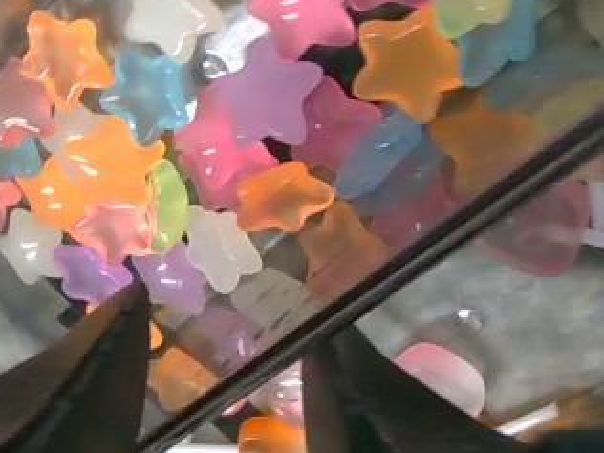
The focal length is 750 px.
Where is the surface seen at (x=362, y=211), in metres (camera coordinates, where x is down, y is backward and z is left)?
(-0.003, -0.149, -0.012)

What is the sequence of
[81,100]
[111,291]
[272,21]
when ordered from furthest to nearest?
[111,291]
[81,100]
[272,21]

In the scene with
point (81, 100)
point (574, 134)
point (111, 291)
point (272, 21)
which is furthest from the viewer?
point (111, 291)

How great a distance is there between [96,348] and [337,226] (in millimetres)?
63

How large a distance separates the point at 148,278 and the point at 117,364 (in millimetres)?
77

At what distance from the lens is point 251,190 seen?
6.25 inches

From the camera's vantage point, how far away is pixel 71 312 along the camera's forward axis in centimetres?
21.3

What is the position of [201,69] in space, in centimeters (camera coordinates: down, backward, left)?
(-3.3, -15.7, 2.1)

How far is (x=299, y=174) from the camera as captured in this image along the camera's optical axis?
15.3 cm

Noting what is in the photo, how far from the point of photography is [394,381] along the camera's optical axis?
0.098 metres

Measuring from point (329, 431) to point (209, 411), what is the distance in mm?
34

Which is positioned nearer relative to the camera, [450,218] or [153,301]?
[450,218]

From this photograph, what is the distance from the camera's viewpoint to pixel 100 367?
0.102m

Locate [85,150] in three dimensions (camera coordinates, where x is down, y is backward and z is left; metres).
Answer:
(-0.018, -0.170, 0.050)

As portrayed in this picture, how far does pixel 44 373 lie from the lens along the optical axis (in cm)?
9.6

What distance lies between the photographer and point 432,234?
3.76 inches

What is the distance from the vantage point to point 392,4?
0.451 ft

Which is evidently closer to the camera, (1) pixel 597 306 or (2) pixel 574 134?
(2) pixel 574 134

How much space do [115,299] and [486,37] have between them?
0.078 metres

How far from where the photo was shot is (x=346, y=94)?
5.74 inches

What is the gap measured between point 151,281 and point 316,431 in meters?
0.084

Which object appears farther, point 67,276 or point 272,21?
point 67,276
